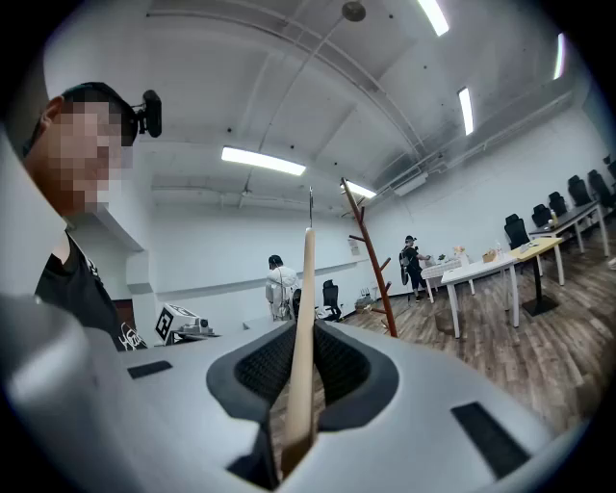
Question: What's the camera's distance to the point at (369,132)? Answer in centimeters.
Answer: Approx. 216.4cm.

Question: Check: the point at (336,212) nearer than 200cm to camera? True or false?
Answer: False.

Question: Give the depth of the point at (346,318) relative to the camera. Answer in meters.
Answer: Approx. 3.568m.

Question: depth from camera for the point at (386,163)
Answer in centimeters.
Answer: Approx. 300.7cm.

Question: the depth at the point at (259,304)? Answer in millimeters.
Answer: Approx. 2484mm.

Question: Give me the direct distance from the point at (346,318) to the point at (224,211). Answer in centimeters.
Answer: Approx. 383.7cm.

